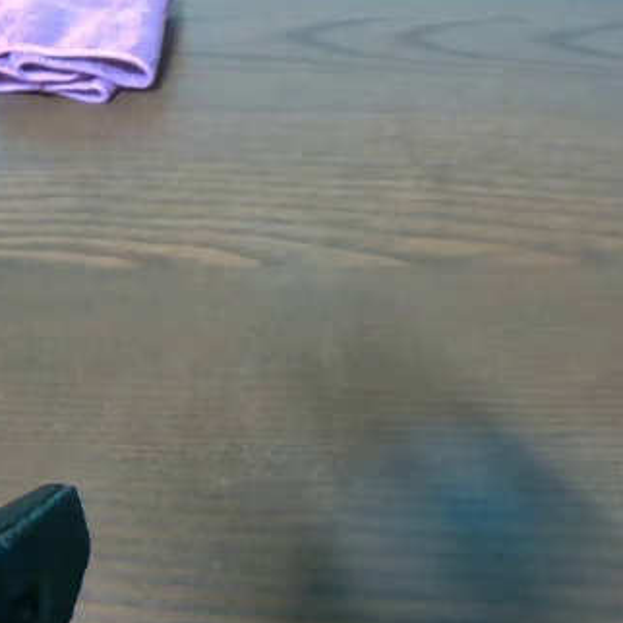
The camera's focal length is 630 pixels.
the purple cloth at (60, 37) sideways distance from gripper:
20.0 cm left
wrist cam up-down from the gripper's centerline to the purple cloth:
4.7 cm up
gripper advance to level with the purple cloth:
36.5 cm
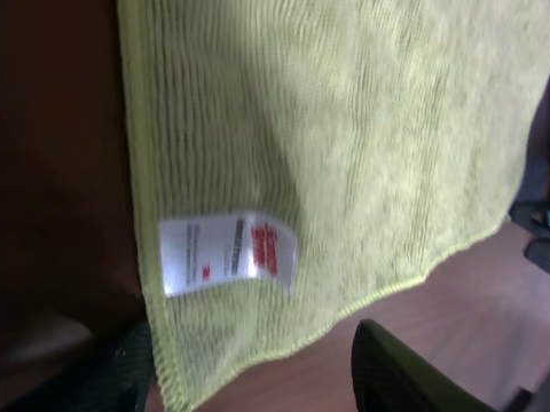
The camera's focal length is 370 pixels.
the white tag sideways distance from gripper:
0.7 cm left
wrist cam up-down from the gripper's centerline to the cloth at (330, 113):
4.6 cm up
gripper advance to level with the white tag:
1.7 cm
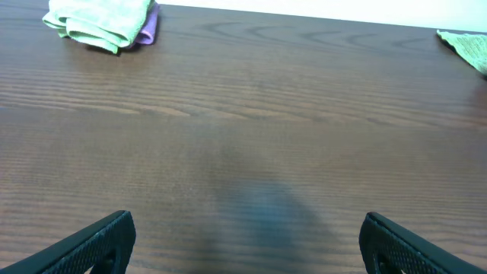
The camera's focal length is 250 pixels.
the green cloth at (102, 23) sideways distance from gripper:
20.8 cm left
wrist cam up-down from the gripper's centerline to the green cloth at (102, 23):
6.5 cm up
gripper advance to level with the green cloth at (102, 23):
32.1 cm
